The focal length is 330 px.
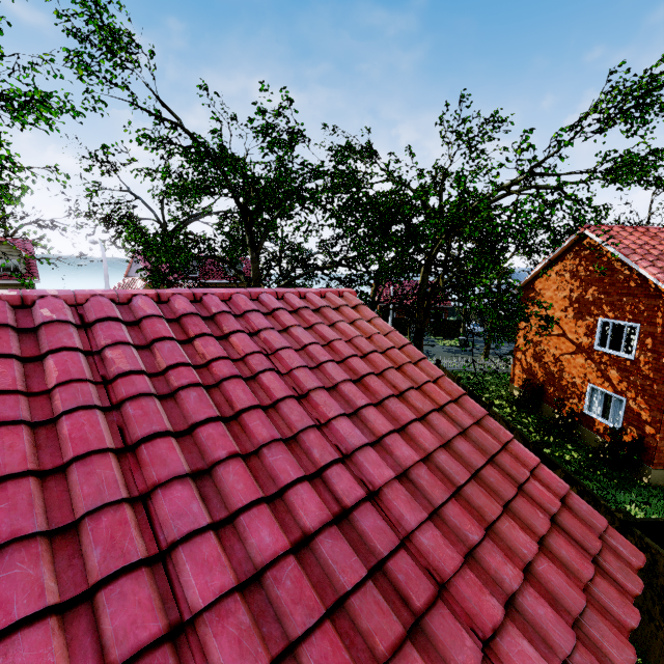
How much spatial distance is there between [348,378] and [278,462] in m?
1.85

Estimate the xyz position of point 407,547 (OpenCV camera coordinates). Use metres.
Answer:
(0.75, 2.15, 3.31)

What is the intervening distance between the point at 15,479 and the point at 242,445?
1725 millimetres

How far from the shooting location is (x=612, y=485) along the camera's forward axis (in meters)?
12.2

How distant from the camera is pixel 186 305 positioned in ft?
16.0

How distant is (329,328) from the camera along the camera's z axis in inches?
236

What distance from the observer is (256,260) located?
15906mm

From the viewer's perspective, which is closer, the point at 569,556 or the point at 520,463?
the point at 569,556

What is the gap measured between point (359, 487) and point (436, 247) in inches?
543

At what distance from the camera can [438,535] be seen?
11.3 feet

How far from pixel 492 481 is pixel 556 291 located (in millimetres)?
16898

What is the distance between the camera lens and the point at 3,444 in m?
2.55

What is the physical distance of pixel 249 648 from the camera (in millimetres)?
2184

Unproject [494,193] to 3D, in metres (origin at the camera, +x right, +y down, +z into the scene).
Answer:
(3.95, -3.37, 8.08)

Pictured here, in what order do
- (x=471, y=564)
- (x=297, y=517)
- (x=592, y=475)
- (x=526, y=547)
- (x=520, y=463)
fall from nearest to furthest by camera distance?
(x=297, y=517) → (x=471, y=564) → (x=526, y=547) → (x=520, y=463) → (x=592, y=475)

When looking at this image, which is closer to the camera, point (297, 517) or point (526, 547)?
point (297, 517)

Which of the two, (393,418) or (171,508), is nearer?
(171,508)

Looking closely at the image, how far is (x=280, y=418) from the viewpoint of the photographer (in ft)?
13.0

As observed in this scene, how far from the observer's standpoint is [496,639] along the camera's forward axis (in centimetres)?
289

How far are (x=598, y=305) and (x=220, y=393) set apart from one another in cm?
1721

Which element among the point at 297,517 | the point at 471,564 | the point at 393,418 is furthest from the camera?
the point at 393,418

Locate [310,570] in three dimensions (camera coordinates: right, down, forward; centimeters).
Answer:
(-18, 201, 280)

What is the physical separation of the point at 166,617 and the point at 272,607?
0.73 meters
